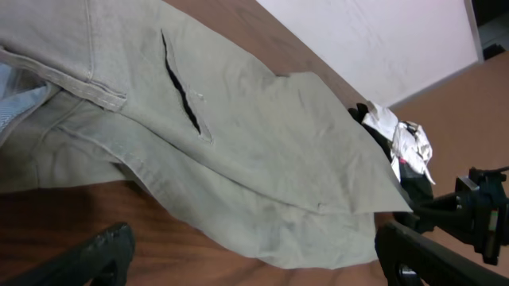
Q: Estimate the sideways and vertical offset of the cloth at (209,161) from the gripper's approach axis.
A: Left by 0.043 metres, then down by 0.049 metres.
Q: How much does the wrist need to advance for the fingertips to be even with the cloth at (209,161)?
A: About 0.138 metres.
